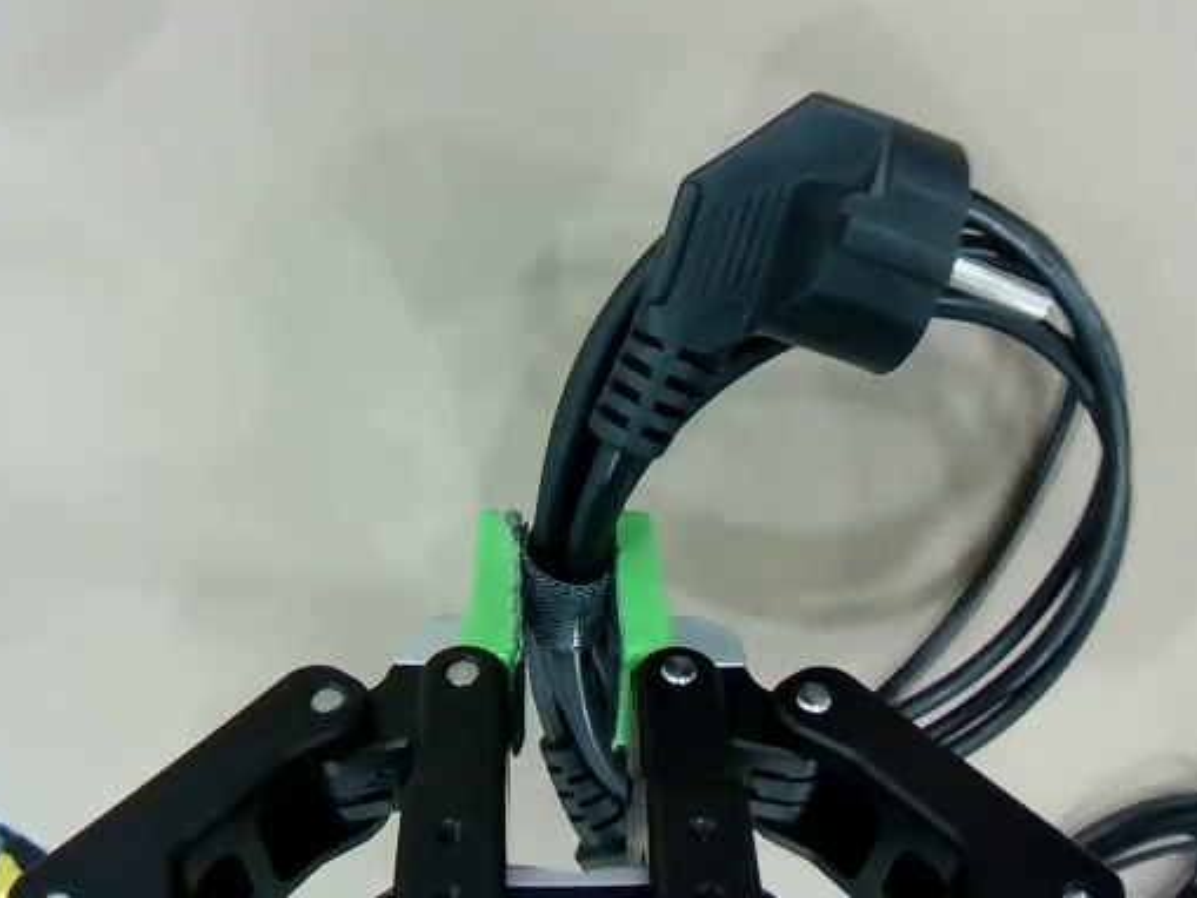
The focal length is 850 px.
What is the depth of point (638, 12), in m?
0.172
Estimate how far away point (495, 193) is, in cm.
18.5
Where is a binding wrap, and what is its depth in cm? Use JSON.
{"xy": [572, 619], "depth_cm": 13.8}
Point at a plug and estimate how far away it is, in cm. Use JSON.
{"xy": [819, 240], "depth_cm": 10.7}
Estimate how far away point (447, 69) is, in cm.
17.7
